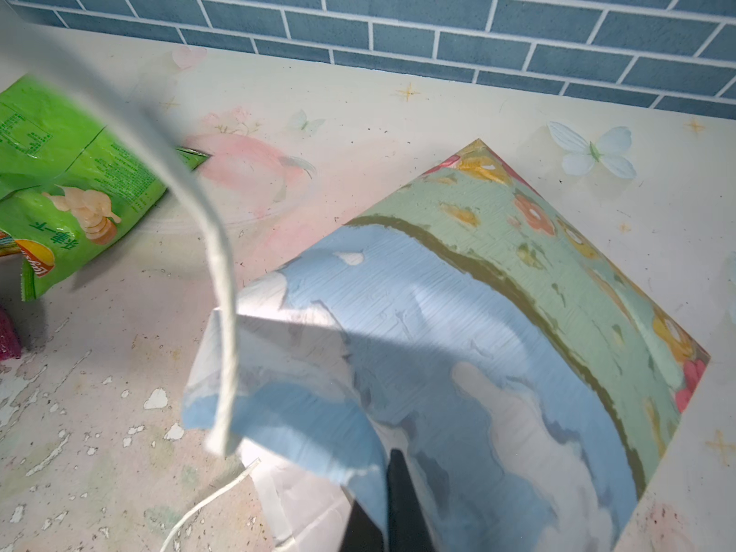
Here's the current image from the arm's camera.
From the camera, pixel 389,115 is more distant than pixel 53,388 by 0.12m.
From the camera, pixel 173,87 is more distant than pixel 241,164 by 0.06m.
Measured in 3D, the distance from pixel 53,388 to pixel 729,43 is 0.81m.
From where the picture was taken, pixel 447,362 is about 0.12m away.
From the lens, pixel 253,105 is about 0.45m away.
